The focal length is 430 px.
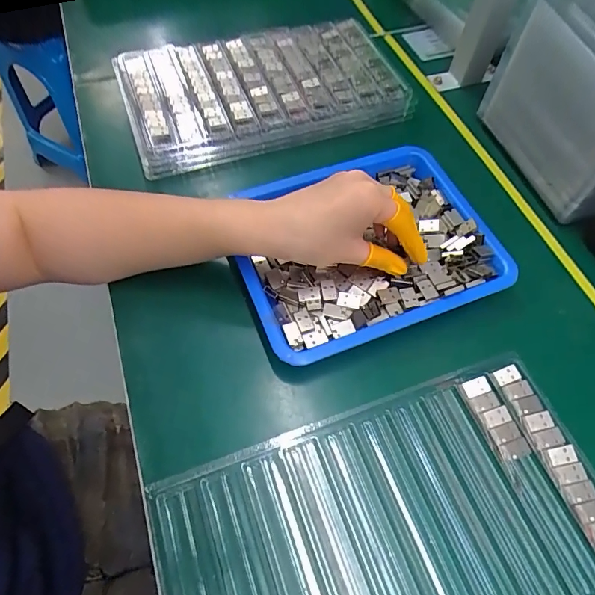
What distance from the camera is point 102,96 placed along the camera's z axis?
515 millimetres

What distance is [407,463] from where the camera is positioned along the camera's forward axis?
30.7 centimetres

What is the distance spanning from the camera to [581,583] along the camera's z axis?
10.68 inches

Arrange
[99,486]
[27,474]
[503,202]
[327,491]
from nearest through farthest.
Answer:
[327,491] < [27,474] < [99,486] < [503,202]

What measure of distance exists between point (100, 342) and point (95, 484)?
769 mm

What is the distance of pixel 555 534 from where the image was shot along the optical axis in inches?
11.22

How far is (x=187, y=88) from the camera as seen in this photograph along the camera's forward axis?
46.1 cm

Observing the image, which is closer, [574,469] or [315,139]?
[574,469]

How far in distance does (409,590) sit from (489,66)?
1.728ft

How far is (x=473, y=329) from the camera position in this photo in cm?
35.1

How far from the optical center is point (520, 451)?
0.999 ft

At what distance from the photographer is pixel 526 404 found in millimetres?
320

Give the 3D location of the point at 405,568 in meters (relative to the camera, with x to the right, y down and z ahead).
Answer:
(0.069, 0.173, 0.276)

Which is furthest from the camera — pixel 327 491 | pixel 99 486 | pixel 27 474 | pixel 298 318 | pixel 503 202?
pixel 503 202

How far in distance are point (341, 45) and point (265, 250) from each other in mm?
331

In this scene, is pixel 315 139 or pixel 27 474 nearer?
pixel 27 474

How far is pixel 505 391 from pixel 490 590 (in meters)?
0.132

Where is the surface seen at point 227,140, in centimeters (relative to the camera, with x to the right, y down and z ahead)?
(-7.1, -16.1, 44.1)

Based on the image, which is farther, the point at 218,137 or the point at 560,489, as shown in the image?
the point at 218,137

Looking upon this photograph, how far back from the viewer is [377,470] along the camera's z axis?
304 millimetres

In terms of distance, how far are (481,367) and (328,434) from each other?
0.441 ft

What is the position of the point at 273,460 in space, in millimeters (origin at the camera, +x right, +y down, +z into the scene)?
(-17, 113, 298)

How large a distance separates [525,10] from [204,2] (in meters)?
0.709
